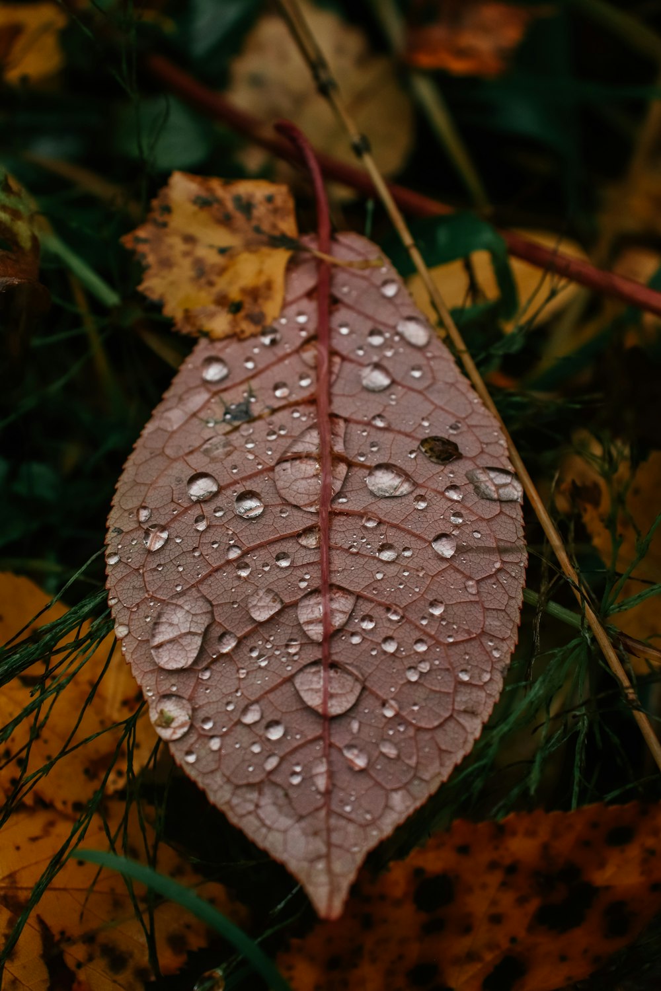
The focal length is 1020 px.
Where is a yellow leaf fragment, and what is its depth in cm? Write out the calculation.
Pixel: (217, 254)
Edges: (207, 335), (223, 180)
Size in the image = √((223 − 207)² + (335 − 180)²) = 156 px
Actual size ≈ 1.9 cm
Distance = focal length × actual size ÷ size in the image = 1020 × 1.9 ÷ 156 = 12.4 cm
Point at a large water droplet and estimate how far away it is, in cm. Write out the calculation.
Pixel: (309, 467)
Edges: (287, 501), (340, 417)
Size in the image = √((340 − 287)² + (501 − 417)²) = 99 px
Actual size ≈ 1.0 cm
Distance = focal length × actual size ÷ size in the image = 1020 × 1.0 ÷ 99 = 10.3 cm
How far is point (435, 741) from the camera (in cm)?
9.3
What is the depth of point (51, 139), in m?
0.163
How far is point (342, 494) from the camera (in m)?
0.106
